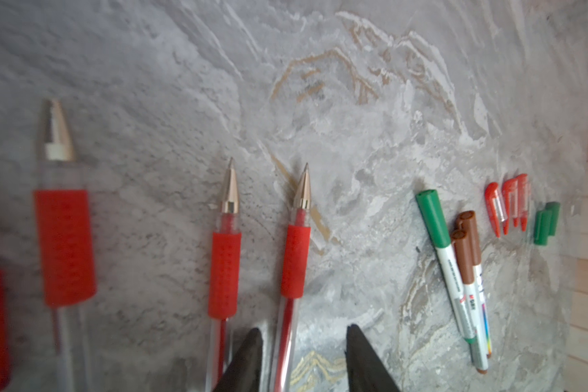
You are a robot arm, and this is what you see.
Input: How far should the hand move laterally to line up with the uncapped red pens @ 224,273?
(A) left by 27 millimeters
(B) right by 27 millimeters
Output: (A)
